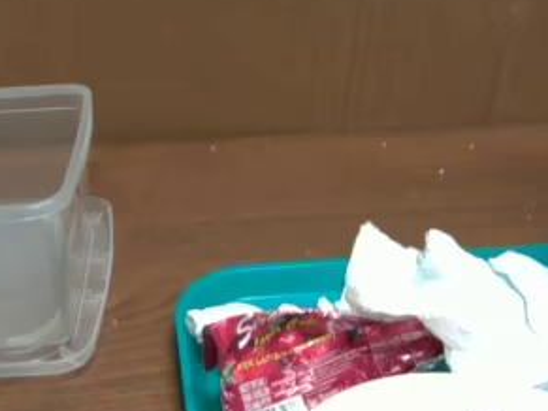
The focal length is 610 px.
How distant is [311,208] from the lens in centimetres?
50.1

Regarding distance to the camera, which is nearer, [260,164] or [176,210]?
[176,210]

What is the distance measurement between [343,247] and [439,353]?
0.466 feet

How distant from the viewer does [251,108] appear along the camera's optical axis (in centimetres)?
61.7

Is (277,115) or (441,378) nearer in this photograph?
(441,378)

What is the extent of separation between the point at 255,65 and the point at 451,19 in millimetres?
184

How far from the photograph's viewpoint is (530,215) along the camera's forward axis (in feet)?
1.66

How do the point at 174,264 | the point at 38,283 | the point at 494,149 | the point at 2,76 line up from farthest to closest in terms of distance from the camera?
the point at 494,149 → the point at 2,76 → the point at 174,264 → the point at 38,283

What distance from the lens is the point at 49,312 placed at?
0.32 meters

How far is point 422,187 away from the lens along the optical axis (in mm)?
542

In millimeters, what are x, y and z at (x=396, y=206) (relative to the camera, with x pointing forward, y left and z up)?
(510, -94, -1)

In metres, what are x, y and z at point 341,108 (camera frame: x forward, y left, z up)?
(0.632, -0.064, 0.096)

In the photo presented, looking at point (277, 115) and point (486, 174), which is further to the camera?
point (277, 115)

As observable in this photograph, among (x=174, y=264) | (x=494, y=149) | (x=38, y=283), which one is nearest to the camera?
(x=38, y=283)

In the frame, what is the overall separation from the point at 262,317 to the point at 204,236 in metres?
0.16

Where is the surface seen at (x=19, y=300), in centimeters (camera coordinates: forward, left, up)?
(30.7, 13.5, -5.1)

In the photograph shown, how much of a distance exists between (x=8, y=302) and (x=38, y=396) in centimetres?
5.3

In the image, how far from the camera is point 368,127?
646 mm

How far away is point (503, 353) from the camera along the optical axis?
0.32 m

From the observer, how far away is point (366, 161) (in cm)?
58.4

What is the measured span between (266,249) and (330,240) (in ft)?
0.16

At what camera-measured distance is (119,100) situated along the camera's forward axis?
0.59 m

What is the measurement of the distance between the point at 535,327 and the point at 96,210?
0.30 m
